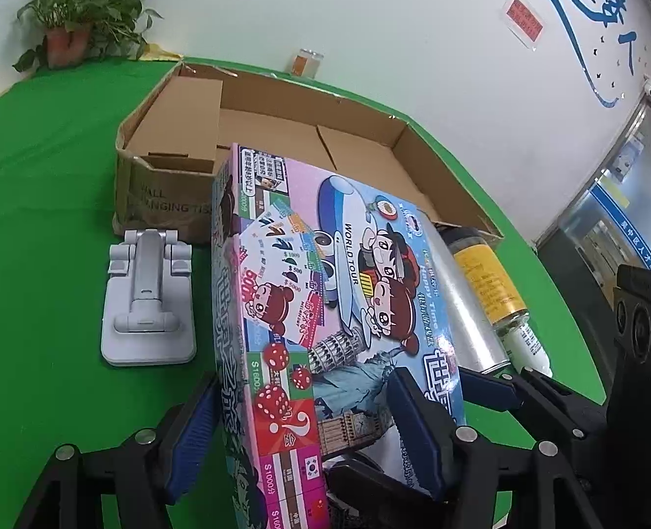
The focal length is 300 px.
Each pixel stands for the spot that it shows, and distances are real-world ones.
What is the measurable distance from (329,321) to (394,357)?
39mm

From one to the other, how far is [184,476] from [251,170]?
0.471 ft

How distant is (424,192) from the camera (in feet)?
1.716

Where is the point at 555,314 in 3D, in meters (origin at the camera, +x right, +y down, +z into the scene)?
(0.502, 0.092, 0.511)

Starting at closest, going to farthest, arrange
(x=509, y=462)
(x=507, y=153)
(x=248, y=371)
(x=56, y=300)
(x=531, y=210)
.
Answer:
(x=509, y=462)
(x=248, y=371)
(x=56, y=300)
(x=507, y=153)
(x=531, y=210)

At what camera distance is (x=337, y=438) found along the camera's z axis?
4.49 inches

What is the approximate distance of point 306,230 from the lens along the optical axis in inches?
6.12

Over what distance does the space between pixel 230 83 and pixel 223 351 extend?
0.504 meters

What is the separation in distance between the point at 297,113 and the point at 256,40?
56.4 cm

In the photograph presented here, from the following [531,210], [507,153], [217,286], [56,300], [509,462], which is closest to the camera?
[509,462]

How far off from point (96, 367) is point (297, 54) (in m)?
1.084

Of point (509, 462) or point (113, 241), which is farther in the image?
point (113, 241)

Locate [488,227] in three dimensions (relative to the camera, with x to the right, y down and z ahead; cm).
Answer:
(23.6, -5.8, 39.3)

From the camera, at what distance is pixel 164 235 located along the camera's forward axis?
229mm

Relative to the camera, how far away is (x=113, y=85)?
18.25 inches

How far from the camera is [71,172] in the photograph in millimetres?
255

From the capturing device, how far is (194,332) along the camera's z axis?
0.650 feet

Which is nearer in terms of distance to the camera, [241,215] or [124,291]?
[241,215]

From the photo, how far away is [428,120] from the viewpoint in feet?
3.965

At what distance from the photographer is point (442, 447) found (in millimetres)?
77

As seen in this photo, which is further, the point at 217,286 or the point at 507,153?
the point at 507,153

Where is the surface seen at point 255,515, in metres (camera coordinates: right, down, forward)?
(-0.026, 0.098, 0.087)

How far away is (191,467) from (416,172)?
57.4cm
